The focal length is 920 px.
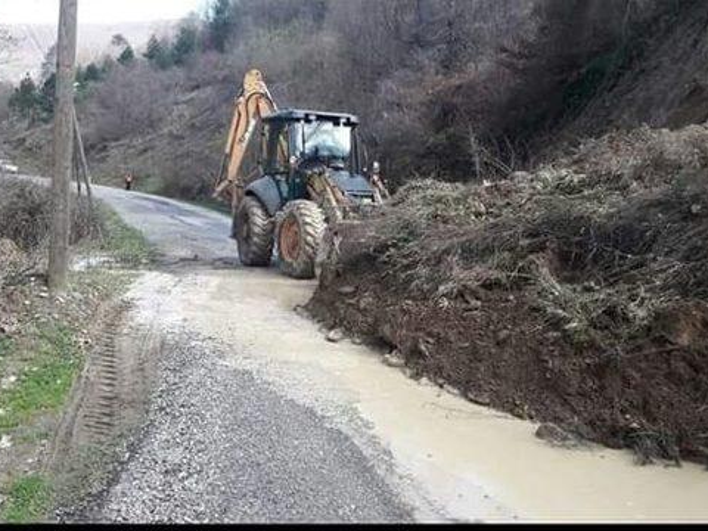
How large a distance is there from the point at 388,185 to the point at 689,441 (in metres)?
19.2

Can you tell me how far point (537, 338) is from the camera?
7707mm

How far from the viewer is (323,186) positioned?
14.4 metres

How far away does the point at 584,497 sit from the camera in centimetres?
579

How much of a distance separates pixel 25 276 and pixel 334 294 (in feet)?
12.9

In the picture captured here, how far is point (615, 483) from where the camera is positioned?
237 inches

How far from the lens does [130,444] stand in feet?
22.4

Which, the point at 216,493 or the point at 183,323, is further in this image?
the point at 183,323

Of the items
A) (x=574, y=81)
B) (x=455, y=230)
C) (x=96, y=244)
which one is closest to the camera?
(x=455, y=230)

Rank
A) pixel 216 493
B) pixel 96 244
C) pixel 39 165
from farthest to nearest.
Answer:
pixel 39 165 → pixel 96 244 → pixel 216 493

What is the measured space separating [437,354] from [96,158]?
205 ft

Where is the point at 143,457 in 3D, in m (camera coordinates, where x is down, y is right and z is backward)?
(1.35, -1.47, -6.48)

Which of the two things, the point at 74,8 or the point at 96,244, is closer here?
the point at 74,8

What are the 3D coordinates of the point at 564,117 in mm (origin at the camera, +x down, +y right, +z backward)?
(-3551, 5035, -22085)

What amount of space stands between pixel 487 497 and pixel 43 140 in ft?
169

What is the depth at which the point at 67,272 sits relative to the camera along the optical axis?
39.6 ft

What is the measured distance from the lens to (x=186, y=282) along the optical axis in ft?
45.1

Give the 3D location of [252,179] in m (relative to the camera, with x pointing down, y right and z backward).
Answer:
(-1.63, -1.90, -17.42)

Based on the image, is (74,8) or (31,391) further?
(74,8)

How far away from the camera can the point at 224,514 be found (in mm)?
5495

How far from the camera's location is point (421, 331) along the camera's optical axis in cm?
884

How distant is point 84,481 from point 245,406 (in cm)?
164

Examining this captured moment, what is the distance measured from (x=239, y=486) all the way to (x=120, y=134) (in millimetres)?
67937
